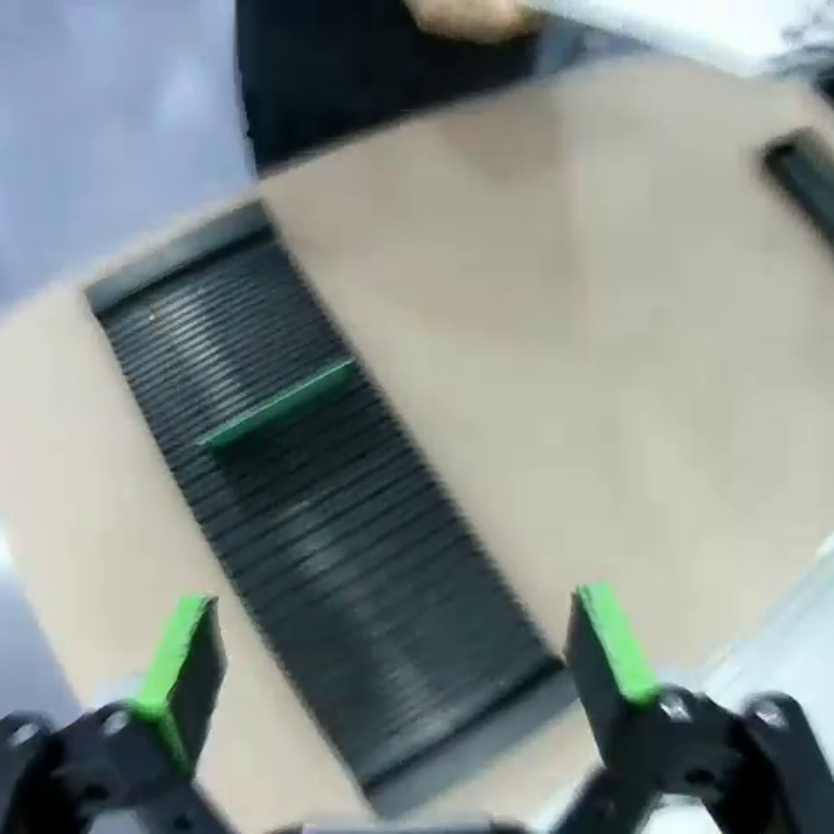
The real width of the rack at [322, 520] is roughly 17.1 cm.
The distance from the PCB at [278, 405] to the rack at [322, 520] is 9.1 cm.
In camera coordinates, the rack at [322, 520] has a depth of 46.2 cm.
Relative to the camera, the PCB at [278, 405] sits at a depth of 46.2 cm.
